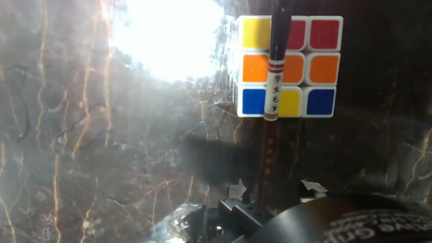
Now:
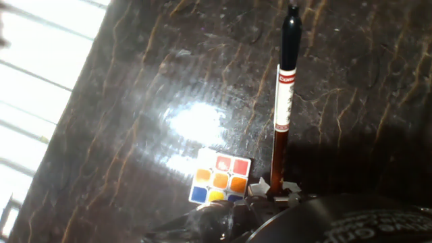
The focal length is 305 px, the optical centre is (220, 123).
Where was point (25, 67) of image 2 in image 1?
out of view
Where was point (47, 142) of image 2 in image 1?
out of view
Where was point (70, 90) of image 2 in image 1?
out of view
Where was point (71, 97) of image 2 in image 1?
out of view
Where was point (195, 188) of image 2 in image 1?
[246, 91]
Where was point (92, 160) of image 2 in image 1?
[51, 80]
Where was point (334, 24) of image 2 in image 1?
out of view
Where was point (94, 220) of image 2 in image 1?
[90, 168]
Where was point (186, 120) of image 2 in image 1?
out of view
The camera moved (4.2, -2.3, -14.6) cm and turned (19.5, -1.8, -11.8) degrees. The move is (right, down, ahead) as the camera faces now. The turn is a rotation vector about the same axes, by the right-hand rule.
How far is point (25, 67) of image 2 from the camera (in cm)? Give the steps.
In image 1: out of view, so can't triangulate
Estimated depth ≈ 38.4 cm
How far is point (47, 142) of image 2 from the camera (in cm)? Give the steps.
In image 1: out of view, so can't triangulate
Estimated depth ≈ 37.7 cm
